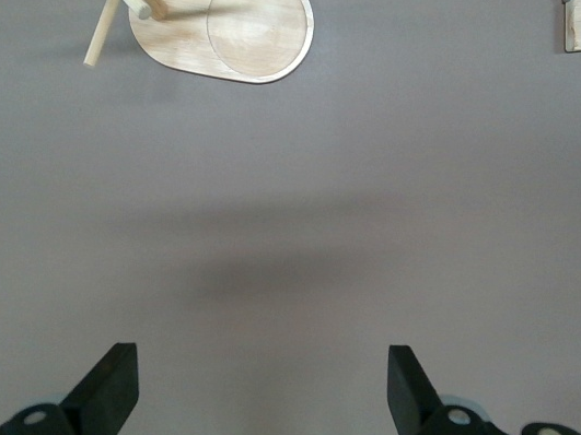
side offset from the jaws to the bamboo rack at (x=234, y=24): Left: 5.8 centimeters
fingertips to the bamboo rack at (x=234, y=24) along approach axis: 36.4 centimeters
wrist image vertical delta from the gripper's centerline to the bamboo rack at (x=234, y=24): Up: 23.3 centimeters
